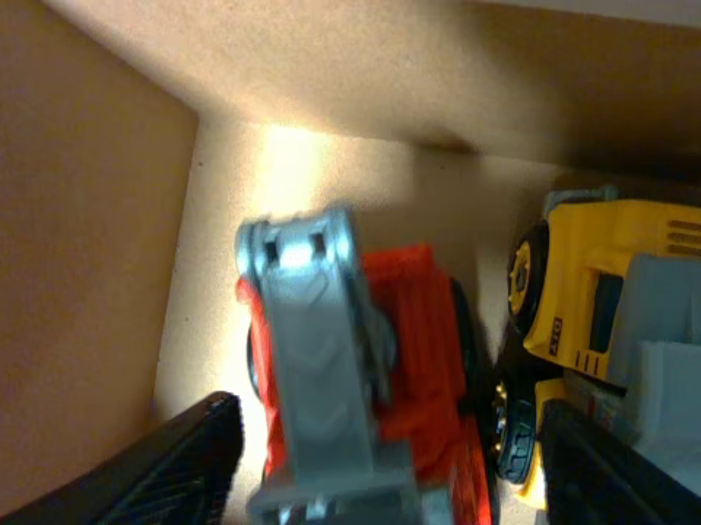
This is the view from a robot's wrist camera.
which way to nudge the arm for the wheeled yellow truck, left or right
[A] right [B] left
A
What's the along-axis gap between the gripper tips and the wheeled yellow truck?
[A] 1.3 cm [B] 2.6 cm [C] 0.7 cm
B
